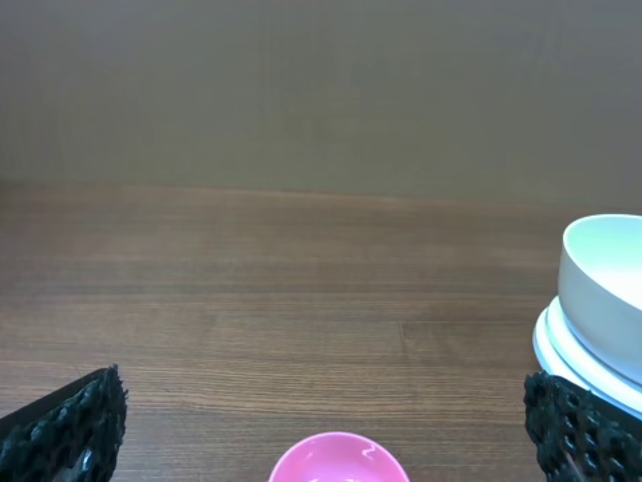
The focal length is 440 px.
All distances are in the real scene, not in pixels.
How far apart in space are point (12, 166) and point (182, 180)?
23.1 cm

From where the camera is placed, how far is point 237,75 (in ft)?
1.78

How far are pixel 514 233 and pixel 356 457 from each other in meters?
0.40

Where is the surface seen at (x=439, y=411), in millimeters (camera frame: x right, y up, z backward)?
(83, -119, -300)

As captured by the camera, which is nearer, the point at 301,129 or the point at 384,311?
the point at 384,311

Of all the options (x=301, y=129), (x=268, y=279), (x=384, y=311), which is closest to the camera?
(x=384, y=311)

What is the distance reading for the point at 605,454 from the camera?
0.07m

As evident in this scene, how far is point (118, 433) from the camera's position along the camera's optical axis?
9.6 centimetres

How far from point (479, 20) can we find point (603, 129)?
233mm

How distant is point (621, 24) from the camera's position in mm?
510

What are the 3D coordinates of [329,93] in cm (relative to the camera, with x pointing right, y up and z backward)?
(1.1, 18.8, -55.3)

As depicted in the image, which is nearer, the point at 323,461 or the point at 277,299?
the point at 323,461

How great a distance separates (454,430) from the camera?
28.6 centimetres

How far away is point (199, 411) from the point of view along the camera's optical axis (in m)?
0.29

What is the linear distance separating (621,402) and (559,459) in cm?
24.7

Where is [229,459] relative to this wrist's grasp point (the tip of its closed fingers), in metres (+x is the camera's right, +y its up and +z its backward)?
(-0.058, -0.099, -0.169)

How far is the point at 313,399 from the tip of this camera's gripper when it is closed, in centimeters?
22.5

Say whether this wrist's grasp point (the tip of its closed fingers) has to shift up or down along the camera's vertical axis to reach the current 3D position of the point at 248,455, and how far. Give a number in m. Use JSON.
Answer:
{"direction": "down", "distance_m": 0.098}

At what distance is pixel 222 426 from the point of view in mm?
284

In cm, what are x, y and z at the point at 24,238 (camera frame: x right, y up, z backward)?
(-32.5, 0.2, -48.3)

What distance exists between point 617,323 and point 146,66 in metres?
0.55

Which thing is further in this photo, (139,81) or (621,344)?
(139,81)

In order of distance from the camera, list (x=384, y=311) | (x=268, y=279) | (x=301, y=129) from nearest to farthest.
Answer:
(x=384, y=311) → (x=268, y=279) → (x=301, y=129)

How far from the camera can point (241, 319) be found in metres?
0.38

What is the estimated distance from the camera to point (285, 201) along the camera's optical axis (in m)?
0.60

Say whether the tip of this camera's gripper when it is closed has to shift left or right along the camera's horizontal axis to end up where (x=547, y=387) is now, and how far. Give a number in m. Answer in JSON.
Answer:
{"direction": "right", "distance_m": 0.047}
